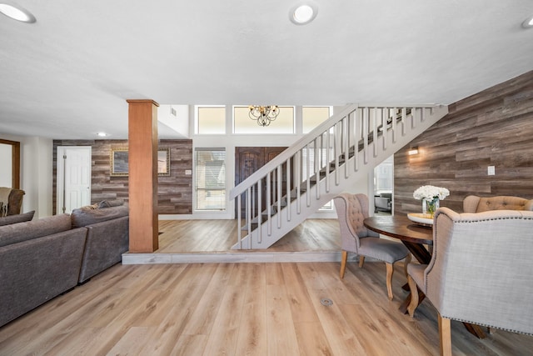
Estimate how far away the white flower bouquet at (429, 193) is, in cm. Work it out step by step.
Edges: (413, 191), (449, 195)
Physical span ≈ 34.6 cm
Apparent span = √((449 − 413)² + (195 − 191)²) = 36 px
Focal length ≈ 200 px
Depth = focal length × physical span / apparent span = 200 × 34.6 / 36 = 192.2 cm
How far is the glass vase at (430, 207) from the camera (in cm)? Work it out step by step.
Edges: (432, 197), (432, 218)
Physical span ≈ 21.0 cm
Apparent span = 218 − 197 = 21 px
Depth = focal length × physical span / apparent span = 200 × 21.0 / 21 = 200.0 cm
